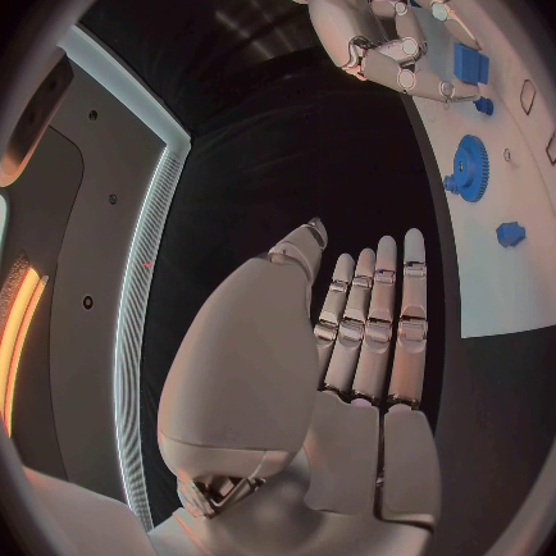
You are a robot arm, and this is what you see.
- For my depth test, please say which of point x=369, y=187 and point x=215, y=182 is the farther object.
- Point x=215, y=182 is the more distant one.
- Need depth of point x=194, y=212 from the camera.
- About 109.0 cm.
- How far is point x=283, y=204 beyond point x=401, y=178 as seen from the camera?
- 23.3 cm farther.
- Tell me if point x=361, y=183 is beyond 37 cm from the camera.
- Yes
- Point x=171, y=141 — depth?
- 135.0 cm, roughly.
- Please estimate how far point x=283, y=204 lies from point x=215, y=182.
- My estimate is 57.6 cm.
